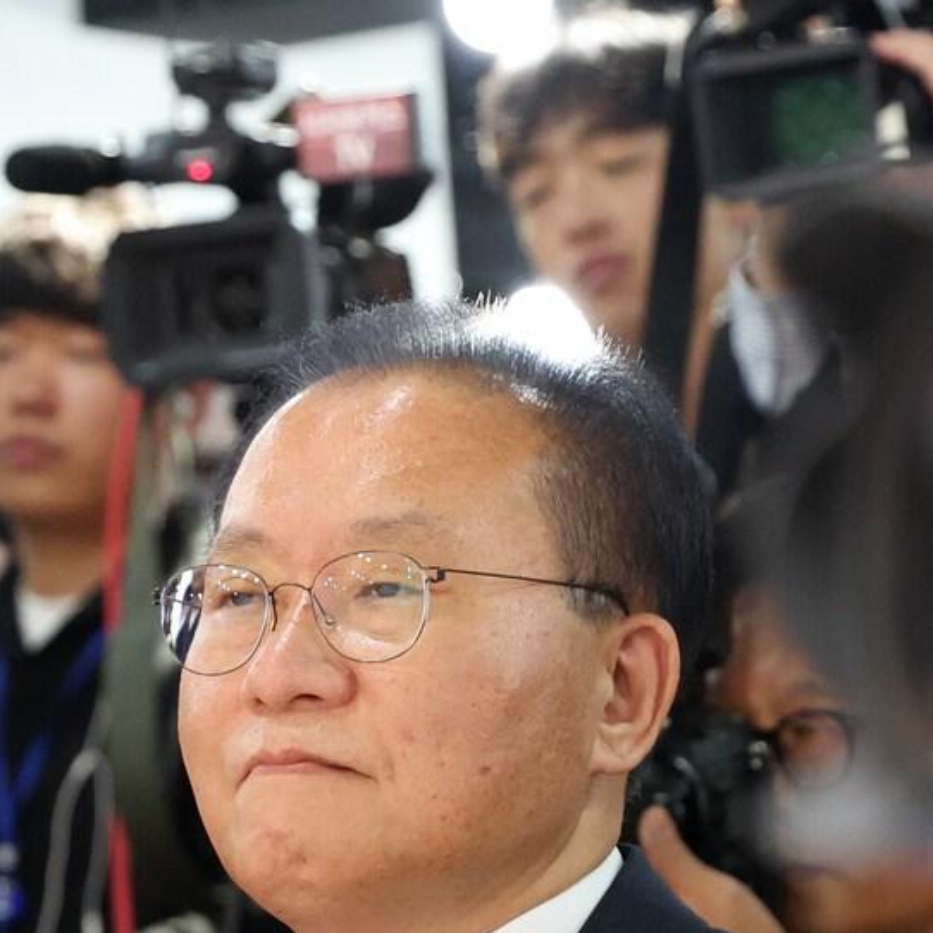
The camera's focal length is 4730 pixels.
Distance, the photographer holding camera at <35, 715> to the press lanyard at <24, 777>?
(A) 0.23 m
(B) 0.06 m
(C) 0.12 m
(D) 0.03 m
-> B
What's the depth of the photographer holding camera at <35, 715> in this frame?
(A) 4.12 m
(B) 6.97 m
-> A
Q: distance between the black video camera at <259, 241> and the red cable at <119, 828>?
(A) 0.30 m
(B) 0.83 m
(C) 0.50 m
-> C
